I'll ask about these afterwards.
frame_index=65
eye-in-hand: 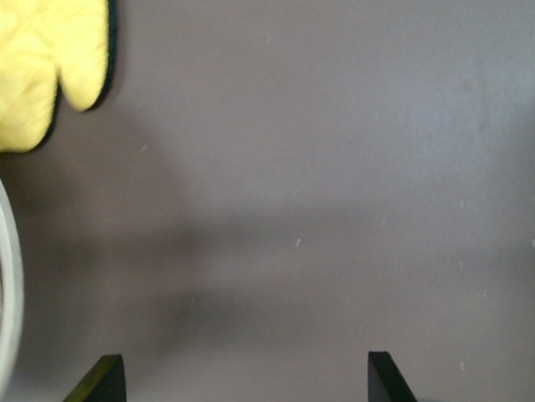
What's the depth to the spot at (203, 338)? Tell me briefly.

It's 0.351 m away.

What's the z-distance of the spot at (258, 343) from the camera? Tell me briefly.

The spot at (258, 343) sits about 0.342 m away.

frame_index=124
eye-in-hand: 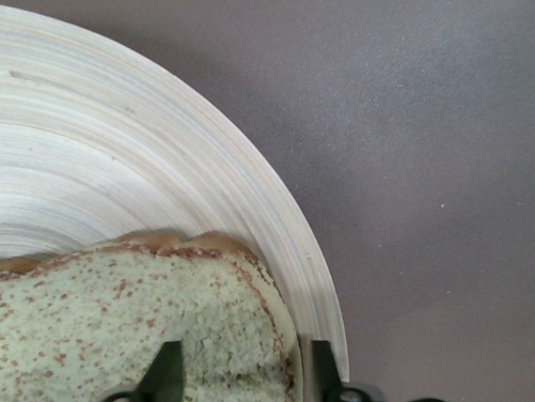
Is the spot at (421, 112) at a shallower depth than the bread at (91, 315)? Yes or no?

No.

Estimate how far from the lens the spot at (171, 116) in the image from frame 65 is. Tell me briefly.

0.350 m or so.

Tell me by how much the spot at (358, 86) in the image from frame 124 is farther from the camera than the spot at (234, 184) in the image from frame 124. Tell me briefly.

Something like 0.035 m.

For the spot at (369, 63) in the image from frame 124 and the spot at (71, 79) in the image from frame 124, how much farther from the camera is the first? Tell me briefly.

Around 0.038 m deeper.

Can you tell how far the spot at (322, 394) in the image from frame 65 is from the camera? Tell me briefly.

Somewhere near 0.333 m.

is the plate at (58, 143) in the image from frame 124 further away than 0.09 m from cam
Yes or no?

Yes.

